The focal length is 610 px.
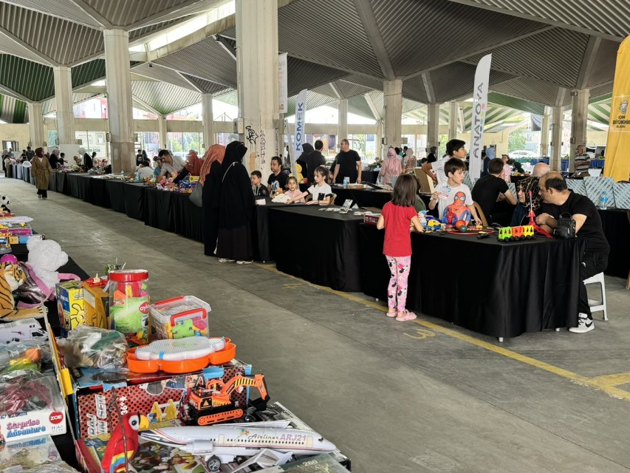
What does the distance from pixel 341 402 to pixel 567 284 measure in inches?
86.3

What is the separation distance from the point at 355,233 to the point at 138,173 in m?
9.02

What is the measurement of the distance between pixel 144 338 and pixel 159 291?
12.2ft

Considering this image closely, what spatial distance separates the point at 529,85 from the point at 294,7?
15.6 meters

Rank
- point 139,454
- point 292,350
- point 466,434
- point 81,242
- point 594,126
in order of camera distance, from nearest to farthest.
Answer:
point 139,454, point 466,434, point 292,350, point 81,242, point 594,126

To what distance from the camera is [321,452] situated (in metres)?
1.85

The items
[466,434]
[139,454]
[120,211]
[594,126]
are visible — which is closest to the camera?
[139,454]

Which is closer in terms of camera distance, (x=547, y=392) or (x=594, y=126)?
(x=547, y=392)

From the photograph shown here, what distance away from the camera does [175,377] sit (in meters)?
2.07

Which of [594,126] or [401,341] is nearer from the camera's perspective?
[401,341]

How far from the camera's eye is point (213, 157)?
8.14 m

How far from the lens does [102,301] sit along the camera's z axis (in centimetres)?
273

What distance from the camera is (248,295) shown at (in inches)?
236

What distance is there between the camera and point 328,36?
2039 centimetres

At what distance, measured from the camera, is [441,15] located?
17880mm

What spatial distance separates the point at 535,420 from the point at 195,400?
197 cm

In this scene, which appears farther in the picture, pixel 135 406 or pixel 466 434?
pixel 466 434

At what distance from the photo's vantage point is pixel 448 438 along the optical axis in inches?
118

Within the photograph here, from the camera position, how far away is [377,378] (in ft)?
12.4

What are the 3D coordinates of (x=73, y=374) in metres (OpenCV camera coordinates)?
(-0.85, 0.48, 2.14)

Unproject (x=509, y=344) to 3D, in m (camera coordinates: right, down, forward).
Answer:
(1.41, 0.78, 4.44)

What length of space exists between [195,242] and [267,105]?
2765 mm

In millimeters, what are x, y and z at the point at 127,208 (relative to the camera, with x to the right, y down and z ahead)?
(-4006, -607, 13056)
